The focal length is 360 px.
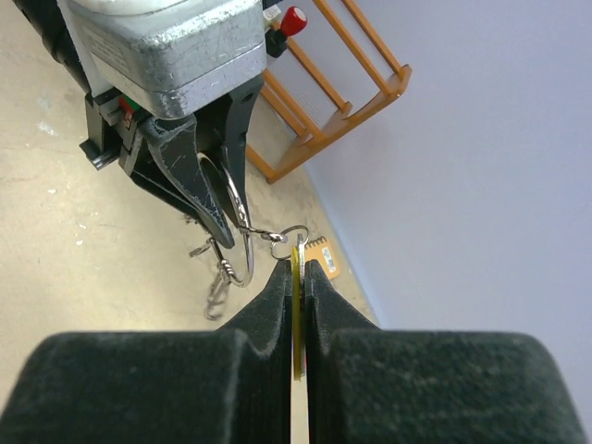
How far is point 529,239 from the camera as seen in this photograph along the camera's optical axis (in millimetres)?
596

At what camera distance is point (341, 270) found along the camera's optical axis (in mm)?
772

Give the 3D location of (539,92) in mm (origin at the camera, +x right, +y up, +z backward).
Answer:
(359, 204, -542)

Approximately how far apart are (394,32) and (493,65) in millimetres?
184

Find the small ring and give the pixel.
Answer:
(289, 236)

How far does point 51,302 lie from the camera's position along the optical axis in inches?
15.85

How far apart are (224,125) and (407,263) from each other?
2.073 ft

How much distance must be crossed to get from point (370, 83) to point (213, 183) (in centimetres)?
55.5

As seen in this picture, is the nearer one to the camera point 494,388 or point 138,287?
point 494,388

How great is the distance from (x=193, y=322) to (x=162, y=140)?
0.410 m

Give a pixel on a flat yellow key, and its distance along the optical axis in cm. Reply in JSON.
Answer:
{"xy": [297, 277], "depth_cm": 11.9}

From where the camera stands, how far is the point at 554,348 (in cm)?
61.1

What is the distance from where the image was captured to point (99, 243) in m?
0.458

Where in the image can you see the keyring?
(248, 250)

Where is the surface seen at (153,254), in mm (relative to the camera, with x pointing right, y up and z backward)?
(-207, -39, -502)

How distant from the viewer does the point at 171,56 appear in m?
0.091

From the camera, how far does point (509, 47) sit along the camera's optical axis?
552 millimetres

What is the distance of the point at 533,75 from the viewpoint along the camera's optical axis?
0.542m

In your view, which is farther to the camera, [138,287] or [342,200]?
[342,200]

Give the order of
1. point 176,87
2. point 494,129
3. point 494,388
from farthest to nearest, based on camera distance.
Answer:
point 494,129, point 176,87, point 494,388
